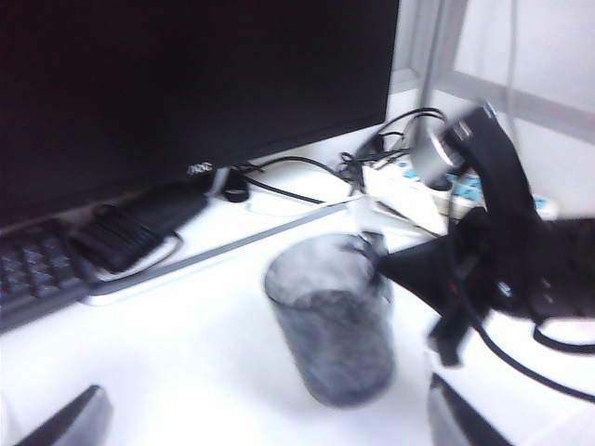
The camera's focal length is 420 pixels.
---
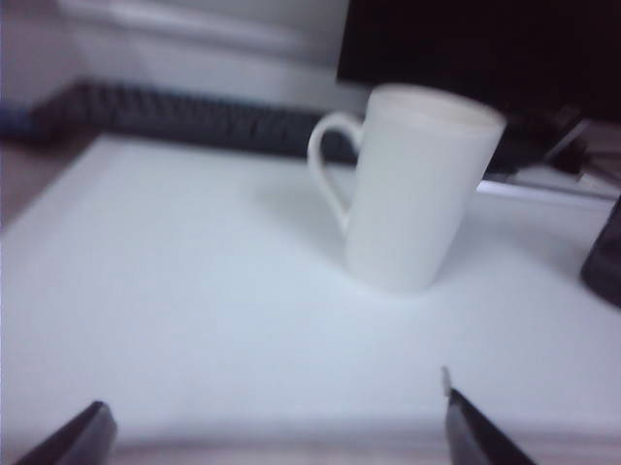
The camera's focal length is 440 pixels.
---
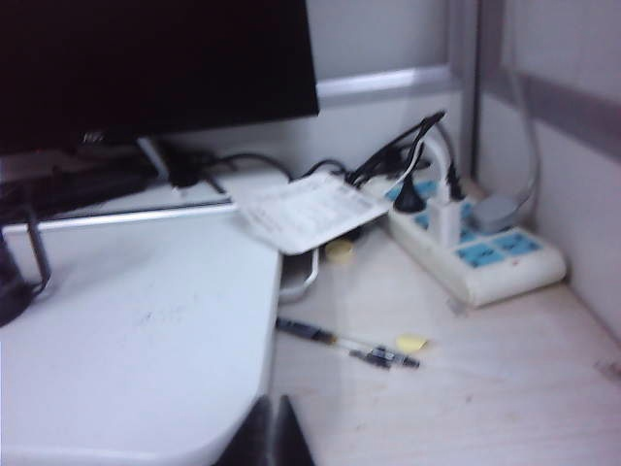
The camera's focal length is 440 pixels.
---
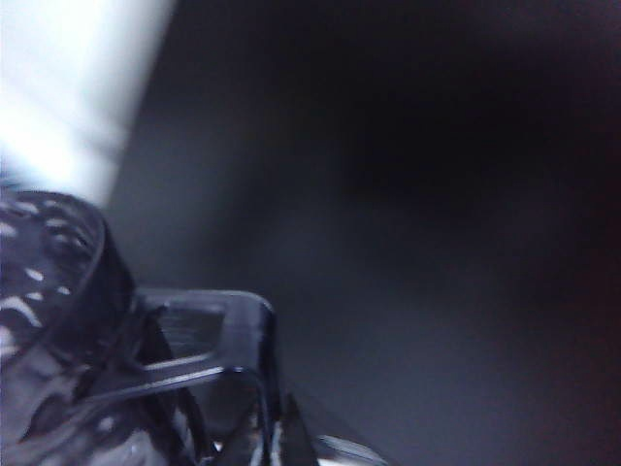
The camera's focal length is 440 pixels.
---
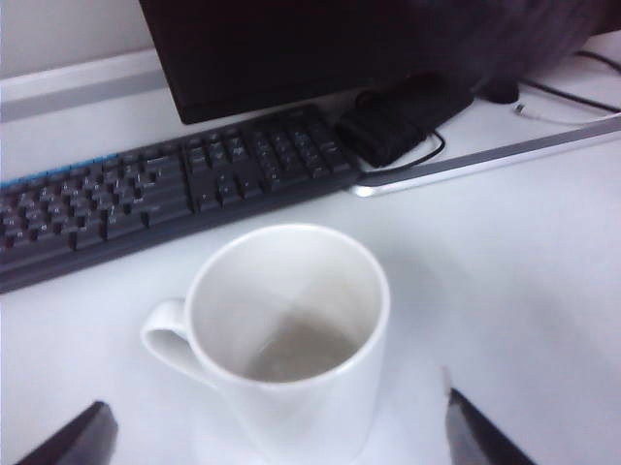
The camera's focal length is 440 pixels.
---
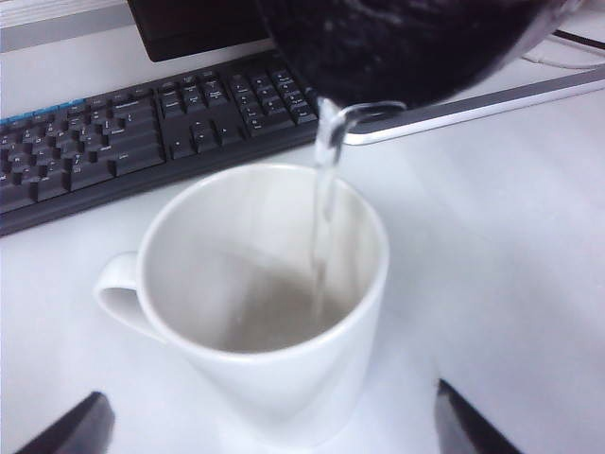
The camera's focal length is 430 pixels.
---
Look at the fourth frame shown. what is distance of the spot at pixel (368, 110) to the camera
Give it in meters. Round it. 0.21
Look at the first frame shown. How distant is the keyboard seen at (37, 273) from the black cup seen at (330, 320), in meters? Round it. 0.31
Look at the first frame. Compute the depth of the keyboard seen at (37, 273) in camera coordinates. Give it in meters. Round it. 0.40
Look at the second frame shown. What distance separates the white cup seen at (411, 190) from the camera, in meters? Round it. 0.27
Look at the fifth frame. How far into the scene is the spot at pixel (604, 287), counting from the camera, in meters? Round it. 0.32
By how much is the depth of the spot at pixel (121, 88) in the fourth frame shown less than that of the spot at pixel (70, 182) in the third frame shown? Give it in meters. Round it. 0.19
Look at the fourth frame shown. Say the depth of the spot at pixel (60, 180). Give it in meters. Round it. 0.46
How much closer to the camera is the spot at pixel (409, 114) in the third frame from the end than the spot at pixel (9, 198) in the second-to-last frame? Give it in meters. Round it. 0.20
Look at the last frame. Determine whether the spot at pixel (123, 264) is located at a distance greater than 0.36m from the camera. no
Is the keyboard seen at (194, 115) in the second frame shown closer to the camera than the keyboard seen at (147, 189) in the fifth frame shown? no
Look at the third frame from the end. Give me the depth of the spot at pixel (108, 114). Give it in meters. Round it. 0.41
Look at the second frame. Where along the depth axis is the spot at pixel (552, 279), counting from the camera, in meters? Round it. 0.37
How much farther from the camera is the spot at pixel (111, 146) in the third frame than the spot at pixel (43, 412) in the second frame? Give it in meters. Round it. 0.42
